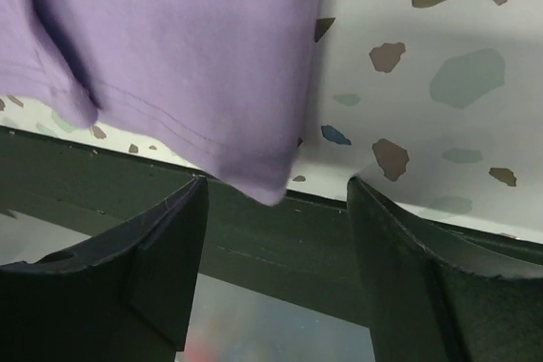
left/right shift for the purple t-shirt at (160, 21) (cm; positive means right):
-3.6
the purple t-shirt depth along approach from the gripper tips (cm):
2.0
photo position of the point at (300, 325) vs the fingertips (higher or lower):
lower
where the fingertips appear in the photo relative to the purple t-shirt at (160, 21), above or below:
below
